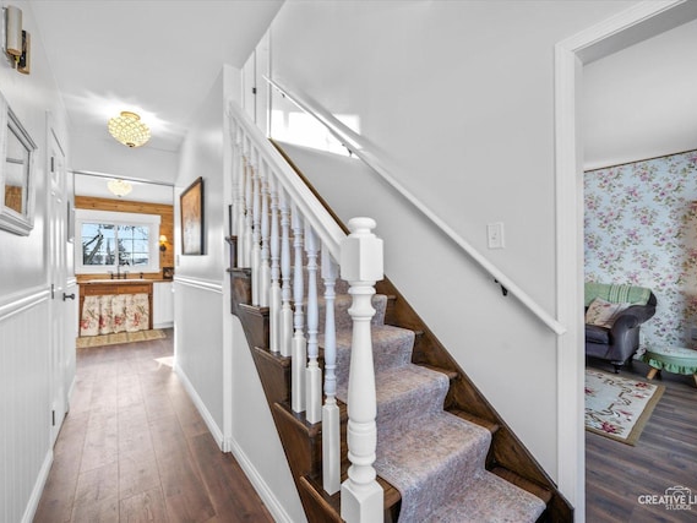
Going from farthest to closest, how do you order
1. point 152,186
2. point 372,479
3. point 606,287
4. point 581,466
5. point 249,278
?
point 152,186 > point 606,287 > point 249,278 > point 581,466 > point 372,479

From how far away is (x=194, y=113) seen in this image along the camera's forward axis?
9.75ft

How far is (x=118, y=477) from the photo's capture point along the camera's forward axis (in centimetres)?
182

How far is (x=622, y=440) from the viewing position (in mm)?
2241

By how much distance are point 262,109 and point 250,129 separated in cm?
186

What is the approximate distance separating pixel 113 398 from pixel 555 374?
3.41 meters

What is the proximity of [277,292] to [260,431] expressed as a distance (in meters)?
0.80

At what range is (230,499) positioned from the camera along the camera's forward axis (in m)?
1.66

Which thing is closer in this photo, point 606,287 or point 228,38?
point 228,38

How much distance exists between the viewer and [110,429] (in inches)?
92.7

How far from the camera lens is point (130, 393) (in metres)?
3.00

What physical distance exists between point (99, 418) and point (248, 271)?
202cm

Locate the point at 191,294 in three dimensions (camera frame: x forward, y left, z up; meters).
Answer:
(2.90, 1.40, -0.29)

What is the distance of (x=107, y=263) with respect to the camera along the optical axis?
5.96 metres

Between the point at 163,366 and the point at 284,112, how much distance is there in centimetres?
315

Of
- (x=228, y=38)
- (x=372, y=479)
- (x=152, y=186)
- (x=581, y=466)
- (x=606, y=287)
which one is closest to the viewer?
(x=372, y=479)

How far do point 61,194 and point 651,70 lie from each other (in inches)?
177

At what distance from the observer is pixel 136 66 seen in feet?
7.74

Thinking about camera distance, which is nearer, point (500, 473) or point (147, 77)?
point (500, 473)

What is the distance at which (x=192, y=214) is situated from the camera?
284 centimetres

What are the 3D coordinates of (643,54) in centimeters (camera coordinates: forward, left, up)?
(223, -194, 137)

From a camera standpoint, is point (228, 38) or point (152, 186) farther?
point (152, 186)

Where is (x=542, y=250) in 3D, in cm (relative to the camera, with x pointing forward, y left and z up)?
(134, -77, 4)
